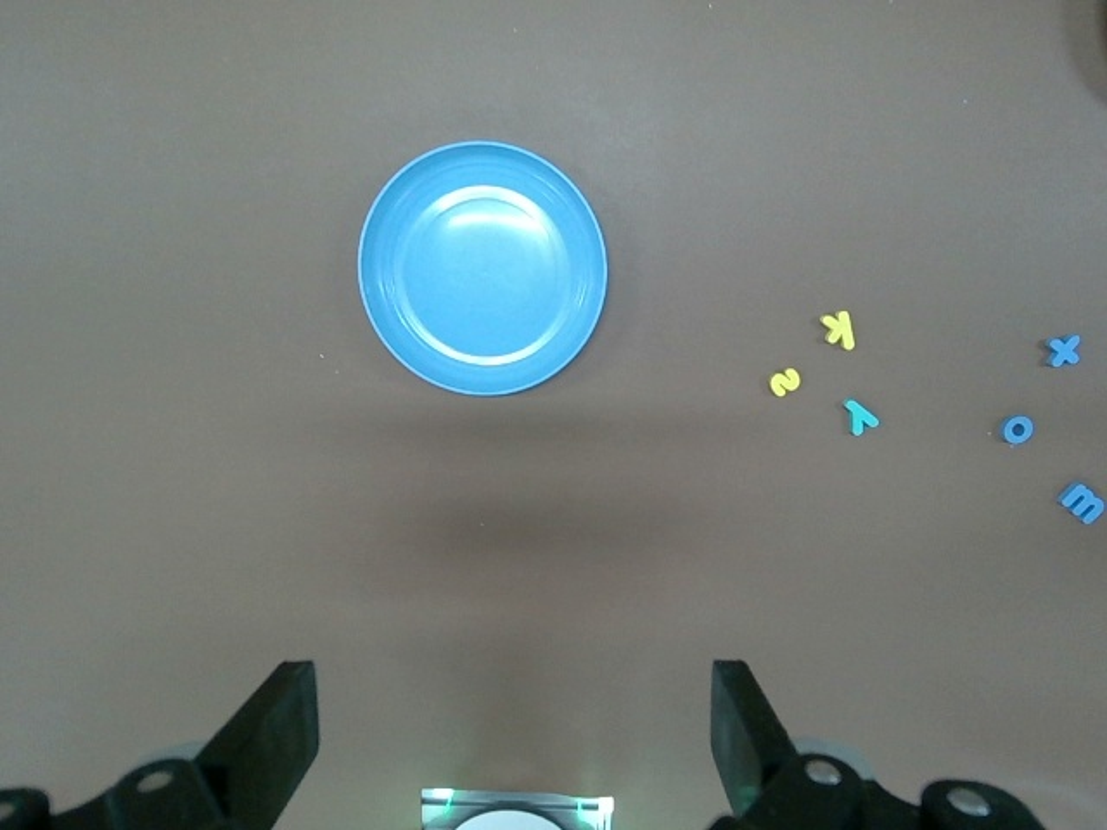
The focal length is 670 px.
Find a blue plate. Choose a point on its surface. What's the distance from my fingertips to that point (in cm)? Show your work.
Where the fingertips would meet: at (516, 676), depth ≈ 16.4 cm
Blue plate: at (481, 258), depth ≈ 54.8 cm
Ahead = object depth − fingertip depth = 54.8 − 16.4 = 38.4 cm
Right of the fingertips ≈ -5.3 cm
Down from the fingertips ≈ -19.7 cm
Distance = √(ahead² + right² + down²) = √(38.4² + (-5.3)² + (-19.7)²) = 43.5 cm
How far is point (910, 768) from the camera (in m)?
0.660
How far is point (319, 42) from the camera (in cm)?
51.6
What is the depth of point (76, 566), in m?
0.615
